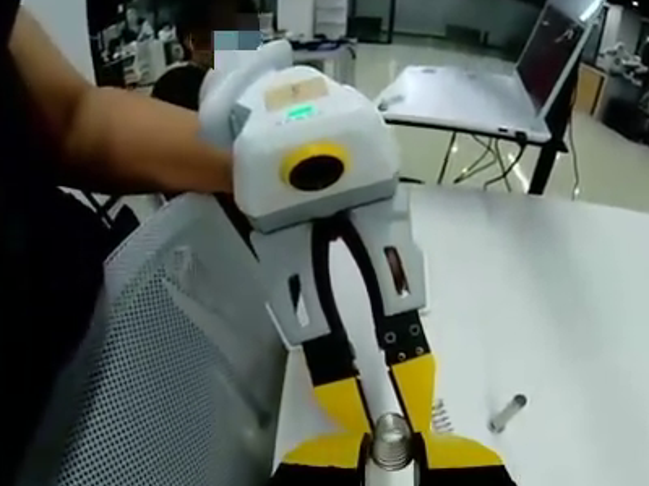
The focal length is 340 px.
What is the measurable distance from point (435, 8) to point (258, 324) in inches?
222.19

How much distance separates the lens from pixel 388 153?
13.4 centimetres

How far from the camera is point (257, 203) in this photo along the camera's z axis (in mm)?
143

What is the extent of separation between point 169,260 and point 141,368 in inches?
3.42

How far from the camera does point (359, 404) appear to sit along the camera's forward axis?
5.66 inches

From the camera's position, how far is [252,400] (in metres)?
0.31

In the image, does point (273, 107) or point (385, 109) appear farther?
point (385, 109)

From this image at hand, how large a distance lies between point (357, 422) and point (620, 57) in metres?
5.87

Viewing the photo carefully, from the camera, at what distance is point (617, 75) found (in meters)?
3.19

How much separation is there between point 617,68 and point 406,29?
3302 millimetres

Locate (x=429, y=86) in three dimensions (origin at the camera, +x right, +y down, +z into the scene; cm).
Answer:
(17.8, -29.1, 56.2)

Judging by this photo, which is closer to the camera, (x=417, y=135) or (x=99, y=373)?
(x=99, y=373)

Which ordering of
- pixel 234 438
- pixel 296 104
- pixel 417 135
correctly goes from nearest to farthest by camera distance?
1. pixel 296 104
2. pixel 234 438
3. pixel 417 135

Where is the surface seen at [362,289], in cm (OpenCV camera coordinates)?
(4.4, 5.4, 39.7)

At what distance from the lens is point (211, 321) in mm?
293

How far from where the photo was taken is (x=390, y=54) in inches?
174.01

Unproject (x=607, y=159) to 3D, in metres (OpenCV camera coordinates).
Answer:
(2.823, -0.988, 2.580)

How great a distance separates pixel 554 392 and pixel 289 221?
1.004ft

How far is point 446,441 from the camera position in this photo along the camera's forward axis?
88 millimetres

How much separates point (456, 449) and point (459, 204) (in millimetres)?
492

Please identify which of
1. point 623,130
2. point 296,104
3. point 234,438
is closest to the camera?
point 296,104

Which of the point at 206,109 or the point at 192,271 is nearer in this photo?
the point at 206,109

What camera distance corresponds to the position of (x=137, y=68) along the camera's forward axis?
146.93 inches
